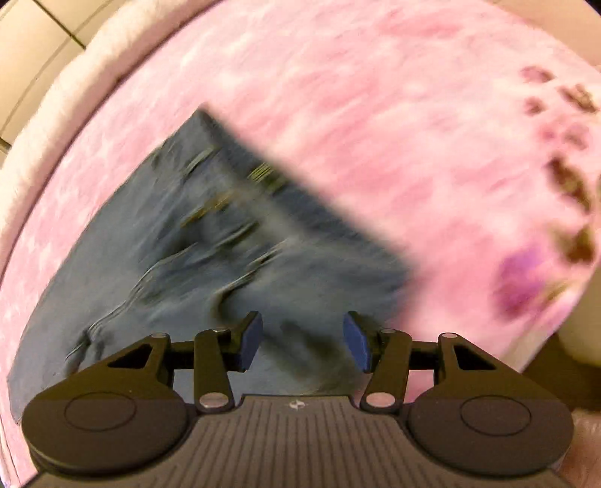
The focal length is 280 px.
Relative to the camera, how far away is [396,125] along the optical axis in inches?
8.59

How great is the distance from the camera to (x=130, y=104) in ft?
1.43

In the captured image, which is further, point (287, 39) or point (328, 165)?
point (287, 39)

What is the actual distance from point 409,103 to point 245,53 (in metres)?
0.28

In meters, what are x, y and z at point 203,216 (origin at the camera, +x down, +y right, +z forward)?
(-0.034, -0.084, 0.236)

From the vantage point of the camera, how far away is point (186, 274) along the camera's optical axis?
217 mm

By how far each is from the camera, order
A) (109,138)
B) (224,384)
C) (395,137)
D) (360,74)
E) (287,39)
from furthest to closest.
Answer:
(109,138) → (287,39) → (360,74) → (395,137) → (224,384)

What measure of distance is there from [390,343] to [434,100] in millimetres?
236

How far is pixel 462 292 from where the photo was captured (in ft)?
0.53

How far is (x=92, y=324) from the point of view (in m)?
0.25

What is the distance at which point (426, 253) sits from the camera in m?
0.18

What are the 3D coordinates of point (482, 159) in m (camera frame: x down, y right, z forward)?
(-0.076, 0.147, 0.181)

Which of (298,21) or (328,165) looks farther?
(298,21)

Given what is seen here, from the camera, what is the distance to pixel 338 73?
265 mm

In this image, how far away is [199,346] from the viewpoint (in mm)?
84

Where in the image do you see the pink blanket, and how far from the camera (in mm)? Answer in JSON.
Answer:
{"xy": [394, 113], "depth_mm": 223}

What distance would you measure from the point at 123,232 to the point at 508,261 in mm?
380

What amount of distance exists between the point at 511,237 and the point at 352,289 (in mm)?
123

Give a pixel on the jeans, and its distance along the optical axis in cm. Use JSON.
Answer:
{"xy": [210, 240], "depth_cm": 22.1}
